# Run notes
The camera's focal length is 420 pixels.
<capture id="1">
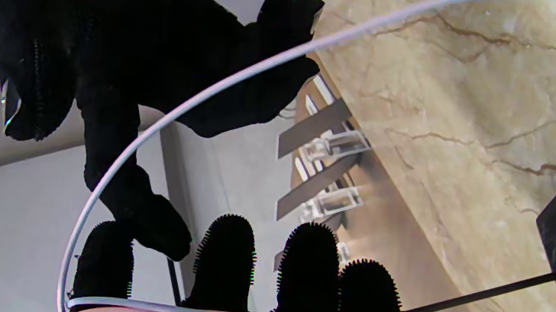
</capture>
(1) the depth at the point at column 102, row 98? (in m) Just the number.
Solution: 0.17
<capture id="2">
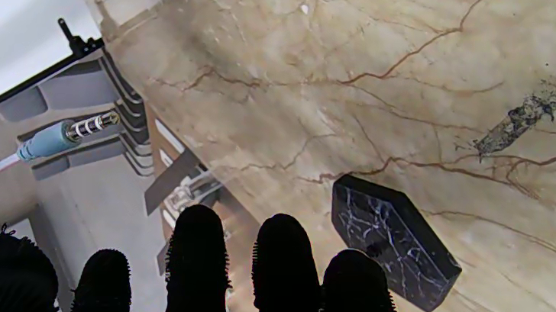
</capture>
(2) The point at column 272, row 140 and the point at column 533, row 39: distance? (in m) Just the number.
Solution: 0.24
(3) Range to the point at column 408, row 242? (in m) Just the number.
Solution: 0.25
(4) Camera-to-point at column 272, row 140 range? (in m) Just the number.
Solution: 0.37
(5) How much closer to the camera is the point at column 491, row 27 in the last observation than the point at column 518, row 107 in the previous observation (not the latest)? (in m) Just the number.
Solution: 0.17
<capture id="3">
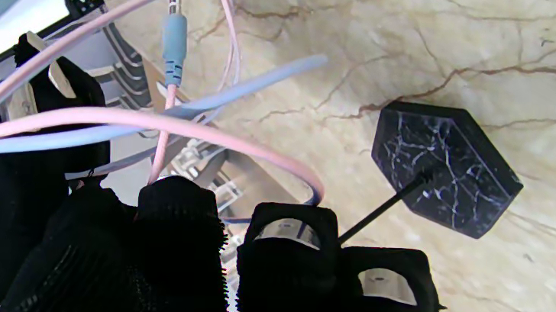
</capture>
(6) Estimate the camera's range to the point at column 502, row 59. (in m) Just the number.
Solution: 0.22
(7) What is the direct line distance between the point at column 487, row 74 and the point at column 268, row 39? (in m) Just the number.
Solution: 0.19
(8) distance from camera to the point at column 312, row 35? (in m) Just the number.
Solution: 0.33
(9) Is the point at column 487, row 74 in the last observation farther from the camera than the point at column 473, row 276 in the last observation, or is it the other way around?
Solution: point at column 473, row 276 in the last observation
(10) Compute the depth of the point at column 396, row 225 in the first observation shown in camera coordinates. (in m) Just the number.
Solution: 0.59
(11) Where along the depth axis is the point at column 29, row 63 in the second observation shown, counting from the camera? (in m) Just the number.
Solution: 1.44
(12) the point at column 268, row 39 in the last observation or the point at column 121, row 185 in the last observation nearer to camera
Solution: point at column 268, row 39 in the last observation
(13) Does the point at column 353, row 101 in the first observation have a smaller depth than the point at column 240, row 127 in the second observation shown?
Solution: nope
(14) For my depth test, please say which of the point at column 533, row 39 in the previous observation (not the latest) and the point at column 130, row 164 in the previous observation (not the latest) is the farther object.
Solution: point at column 130, row 164 in the previous observation (not the latest)
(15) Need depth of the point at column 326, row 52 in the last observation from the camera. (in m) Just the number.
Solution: 0.33
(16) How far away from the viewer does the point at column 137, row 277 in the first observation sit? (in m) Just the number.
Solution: 0.56
